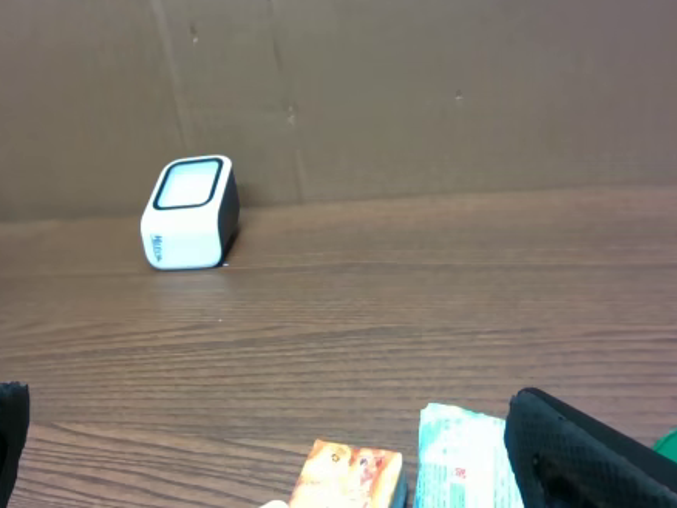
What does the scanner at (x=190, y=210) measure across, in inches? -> Approx. 4.3in.
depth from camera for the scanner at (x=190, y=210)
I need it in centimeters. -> Approx. 53.4cm.
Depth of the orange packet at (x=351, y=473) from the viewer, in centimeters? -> Approx. 26.0cm.
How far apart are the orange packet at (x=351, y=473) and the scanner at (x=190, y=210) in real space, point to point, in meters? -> Approx. 0.335m.
